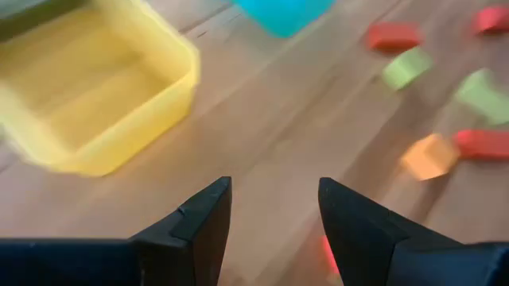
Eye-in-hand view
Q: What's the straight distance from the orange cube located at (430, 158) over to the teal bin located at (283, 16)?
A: 8.2 inches
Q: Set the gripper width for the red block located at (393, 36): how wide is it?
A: 1.4 inches
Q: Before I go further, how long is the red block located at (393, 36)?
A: 2.6 inches
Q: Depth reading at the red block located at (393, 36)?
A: 12.3 inches
